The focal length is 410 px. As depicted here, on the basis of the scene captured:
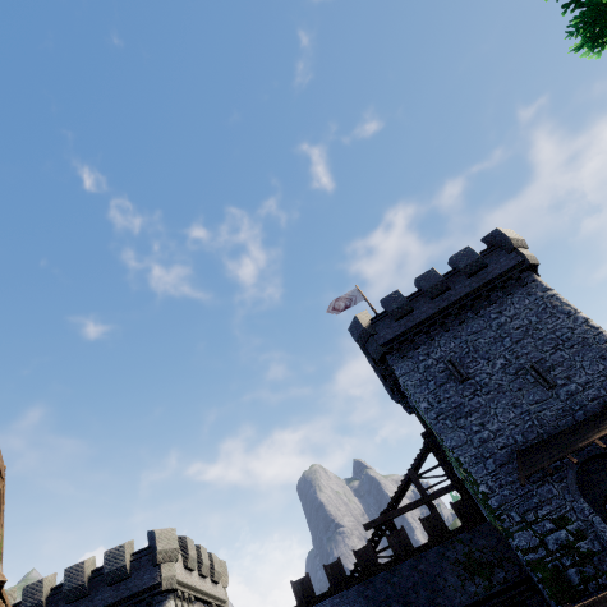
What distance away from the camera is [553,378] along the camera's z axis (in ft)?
70.9

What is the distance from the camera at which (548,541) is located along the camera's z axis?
18003mm

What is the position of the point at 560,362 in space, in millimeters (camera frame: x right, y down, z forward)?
(12977, 3095, 21944)

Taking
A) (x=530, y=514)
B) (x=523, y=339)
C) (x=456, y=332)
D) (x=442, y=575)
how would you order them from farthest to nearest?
(x=456, y=332) → (x=523, y=339) → (x=442, y=575) → (x=530, y=514)

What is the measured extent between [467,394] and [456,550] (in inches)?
306

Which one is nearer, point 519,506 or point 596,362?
point 519,506

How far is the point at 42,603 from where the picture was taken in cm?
2135

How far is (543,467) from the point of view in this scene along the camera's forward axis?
750 inches

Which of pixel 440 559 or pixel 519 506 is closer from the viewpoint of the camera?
pixel 519 506

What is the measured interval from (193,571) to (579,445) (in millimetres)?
23278

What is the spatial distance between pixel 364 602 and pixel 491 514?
771 cm

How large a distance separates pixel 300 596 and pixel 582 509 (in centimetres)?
1465

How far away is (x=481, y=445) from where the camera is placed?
830 inches

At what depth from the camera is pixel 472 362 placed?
23.7 m

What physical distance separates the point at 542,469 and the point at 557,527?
2394 mm

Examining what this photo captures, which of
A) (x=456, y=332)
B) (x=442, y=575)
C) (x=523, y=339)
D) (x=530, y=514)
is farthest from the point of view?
(x=456, y=332)

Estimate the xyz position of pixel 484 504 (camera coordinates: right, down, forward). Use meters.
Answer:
(8.56, 9.64, 19.88)

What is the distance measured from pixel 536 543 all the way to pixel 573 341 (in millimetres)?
10092

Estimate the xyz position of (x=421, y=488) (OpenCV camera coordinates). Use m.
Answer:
(6.77, 10.91, 24.09)

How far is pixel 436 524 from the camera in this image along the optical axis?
2231 centimetres

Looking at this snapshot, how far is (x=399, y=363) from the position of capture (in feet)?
83.0

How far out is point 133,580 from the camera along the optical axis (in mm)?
21959
